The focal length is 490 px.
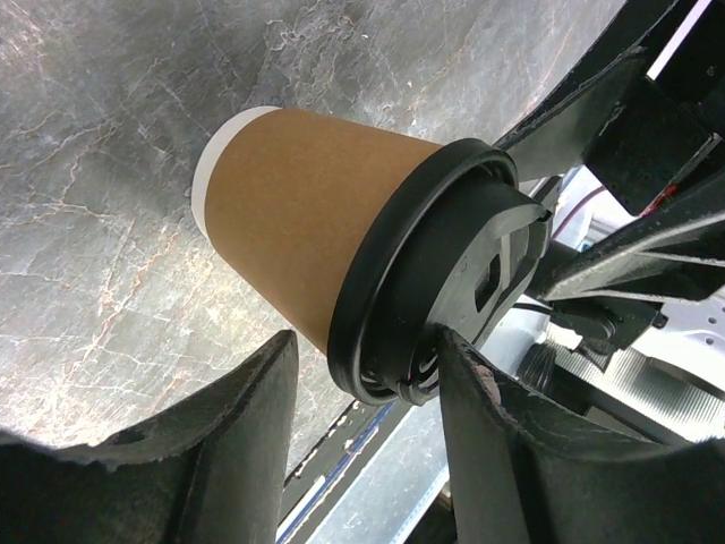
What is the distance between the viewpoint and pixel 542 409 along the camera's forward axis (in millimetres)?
83

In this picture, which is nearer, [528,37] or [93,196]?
[93,196]

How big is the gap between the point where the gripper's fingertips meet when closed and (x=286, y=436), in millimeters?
40

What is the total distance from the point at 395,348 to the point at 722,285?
15.5 centimetres

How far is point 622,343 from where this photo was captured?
421 mm

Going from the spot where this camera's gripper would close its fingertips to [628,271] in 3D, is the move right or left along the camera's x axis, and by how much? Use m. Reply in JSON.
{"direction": "right", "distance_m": 0.101}

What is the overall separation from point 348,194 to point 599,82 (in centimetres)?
13.2

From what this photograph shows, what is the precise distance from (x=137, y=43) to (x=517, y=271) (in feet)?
0.446

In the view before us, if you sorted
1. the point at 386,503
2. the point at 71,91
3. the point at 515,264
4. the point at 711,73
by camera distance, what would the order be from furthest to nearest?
1. the point at 386,503
2. the point at 711,73
3. the point at 515,264
4. the point at 71,91

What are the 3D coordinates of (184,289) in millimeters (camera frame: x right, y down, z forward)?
(-71, 7, 197)

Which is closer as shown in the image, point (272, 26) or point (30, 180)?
point (30, 180)

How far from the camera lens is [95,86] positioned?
13.7cm

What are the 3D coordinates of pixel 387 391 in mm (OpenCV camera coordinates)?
(8, 36, 149)

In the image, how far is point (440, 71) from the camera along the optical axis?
0.265 metres

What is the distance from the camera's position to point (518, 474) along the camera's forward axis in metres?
0.063

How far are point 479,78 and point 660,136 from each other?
0.124 metres

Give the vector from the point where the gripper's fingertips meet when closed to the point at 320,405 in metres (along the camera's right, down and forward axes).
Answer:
(-0.030, 0.073, 0.190)

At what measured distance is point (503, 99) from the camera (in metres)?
0.343

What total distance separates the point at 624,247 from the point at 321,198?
111 millimetres

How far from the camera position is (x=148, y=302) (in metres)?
0.185

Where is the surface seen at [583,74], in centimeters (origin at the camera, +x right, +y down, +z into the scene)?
(9.1, -8.2, 19.9)

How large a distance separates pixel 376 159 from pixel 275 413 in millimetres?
73

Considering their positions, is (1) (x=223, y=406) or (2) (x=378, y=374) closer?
(1) (x=223, y=406)

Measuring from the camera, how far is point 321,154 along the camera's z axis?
145 mm

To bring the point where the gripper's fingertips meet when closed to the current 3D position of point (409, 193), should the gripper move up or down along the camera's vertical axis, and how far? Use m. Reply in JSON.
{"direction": "up", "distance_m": 0.039}

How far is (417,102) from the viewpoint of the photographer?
262 millimetres

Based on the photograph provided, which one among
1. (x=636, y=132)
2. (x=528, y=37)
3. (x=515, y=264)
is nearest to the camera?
(x=515, y=264)
